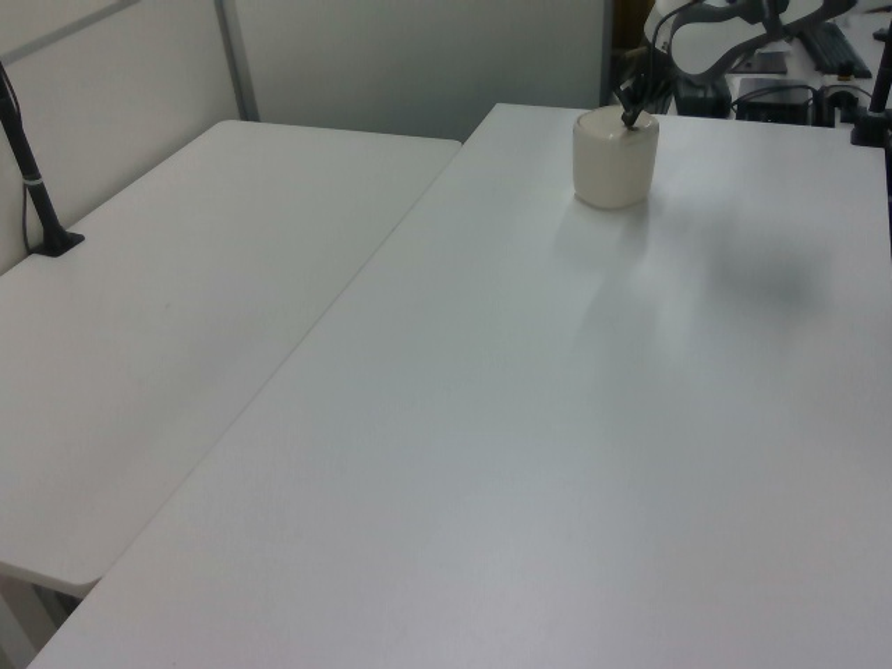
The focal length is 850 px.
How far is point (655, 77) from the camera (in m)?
1.301
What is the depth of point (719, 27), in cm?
107.0
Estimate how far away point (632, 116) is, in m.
1.411
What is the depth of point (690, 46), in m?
1.102
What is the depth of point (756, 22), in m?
1.037
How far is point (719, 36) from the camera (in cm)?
107.5
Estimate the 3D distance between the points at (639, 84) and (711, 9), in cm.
24.4
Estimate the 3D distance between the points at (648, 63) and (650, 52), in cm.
1.6
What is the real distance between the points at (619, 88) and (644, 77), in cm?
4.1
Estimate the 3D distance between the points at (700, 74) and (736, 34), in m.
0.074
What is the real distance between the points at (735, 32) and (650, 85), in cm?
27.5
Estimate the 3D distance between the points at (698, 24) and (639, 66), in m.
0.221
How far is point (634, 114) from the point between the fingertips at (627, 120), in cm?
3.0
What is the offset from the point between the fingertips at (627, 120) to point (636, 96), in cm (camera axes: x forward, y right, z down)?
-6.5, 0.0, -2.2
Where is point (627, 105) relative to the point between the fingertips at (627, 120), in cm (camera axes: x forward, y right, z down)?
-7.2, -1.5, -0.7
